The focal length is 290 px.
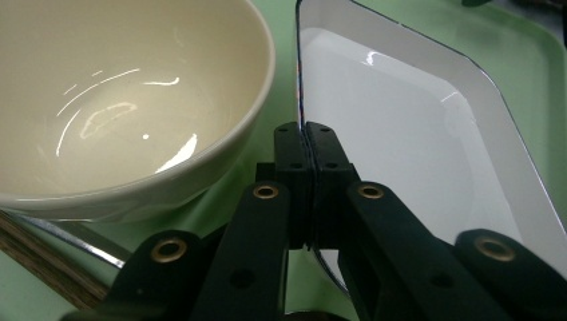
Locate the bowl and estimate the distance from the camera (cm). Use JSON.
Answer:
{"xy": [114, 100], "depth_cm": 16.5}

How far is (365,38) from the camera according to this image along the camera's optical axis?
22.4 cm

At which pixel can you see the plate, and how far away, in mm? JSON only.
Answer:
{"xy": [400, 126], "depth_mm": 198}

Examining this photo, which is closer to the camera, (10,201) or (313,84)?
(10,201)

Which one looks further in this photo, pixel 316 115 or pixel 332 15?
pixel 332 15

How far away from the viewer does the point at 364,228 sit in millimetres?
65

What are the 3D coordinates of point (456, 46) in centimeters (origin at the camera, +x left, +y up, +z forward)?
(-15.3, 10.1, 25.5)

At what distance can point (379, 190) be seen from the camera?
77 mm

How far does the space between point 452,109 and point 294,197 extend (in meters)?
0.194

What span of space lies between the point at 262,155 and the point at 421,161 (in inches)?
4.15

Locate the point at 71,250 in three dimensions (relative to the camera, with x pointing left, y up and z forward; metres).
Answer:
(0.090, -0.038, 0.122)

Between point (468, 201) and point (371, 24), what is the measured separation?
143 millimetres

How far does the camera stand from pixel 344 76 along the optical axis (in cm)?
20.5

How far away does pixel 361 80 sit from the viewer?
20.8 centimetres

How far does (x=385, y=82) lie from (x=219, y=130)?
129 mm

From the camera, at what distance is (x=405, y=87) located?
21.8 cm

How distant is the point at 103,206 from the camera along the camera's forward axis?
7.8 centimetres

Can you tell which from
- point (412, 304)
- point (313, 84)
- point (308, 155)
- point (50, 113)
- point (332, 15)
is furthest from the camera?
point (332, 15)

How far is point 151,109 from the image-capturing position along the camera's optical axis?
6.56 inches
